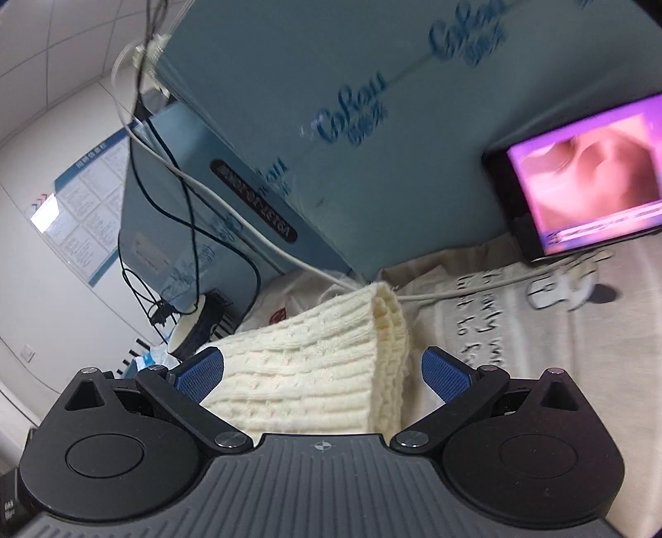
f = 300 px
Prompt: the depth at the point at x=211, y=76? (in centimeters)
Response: around 16.5 centimeters

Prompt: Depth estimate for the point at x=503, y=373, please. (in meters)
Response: around 0.080 meters

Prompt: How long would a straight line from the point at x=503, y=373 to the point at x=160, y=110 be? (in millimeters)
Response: around 333 millimeters

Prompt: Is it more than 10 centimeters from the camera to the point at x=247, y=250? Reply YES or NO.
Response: YES

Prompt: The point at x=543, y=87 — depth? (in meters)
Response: around 0.112 meters

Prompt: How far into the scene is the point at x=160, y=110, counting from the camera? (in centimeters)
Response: around 24.4 centimeters

